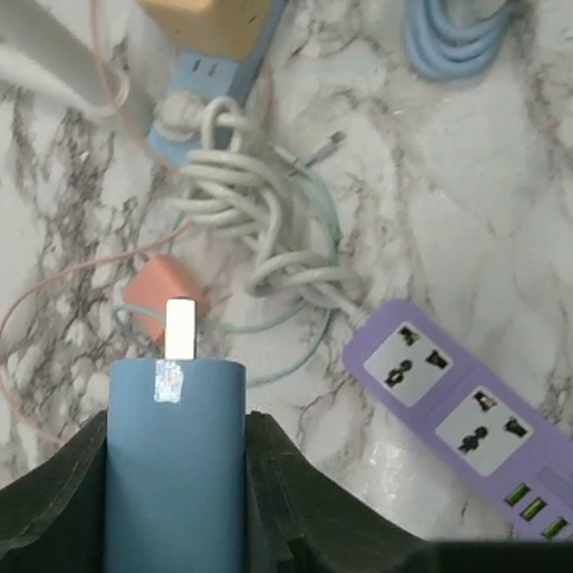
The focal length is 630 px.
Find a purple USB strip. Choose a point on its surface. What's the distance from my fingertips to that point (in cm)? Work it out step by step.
Where the fingertips would meet: at (187, 431), depth ≈ 14.9 cm
Purple USB strip: at (549, 488), depth ≈ 29.7 cm
Ahead = object depth - fingertip depth = 29.7 - 14.9 = 14.8 cm
Right of the fingertips ≈ 16.7 cm
Down from the fingertips ≈ 4.7 cm
Straight-line distance = √(ahead² + right² + down²) = √(14.8² + 16.7² + 4.7²) = 22.8 cm
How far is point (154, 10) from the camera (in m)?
0.352
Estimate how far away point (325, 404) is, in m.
0.376
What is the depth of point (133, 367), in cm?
11.8
